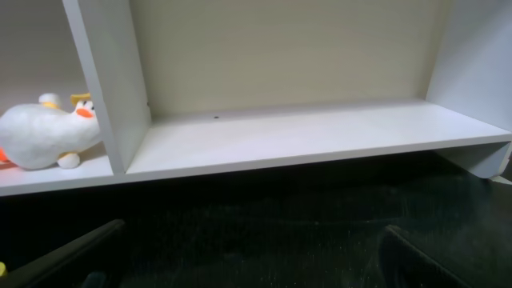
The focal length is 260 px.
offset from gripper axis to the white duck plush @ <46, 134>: 9.1 inches left, 2.0 inches down.
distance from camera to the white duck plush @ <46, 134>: 11.2 inches.
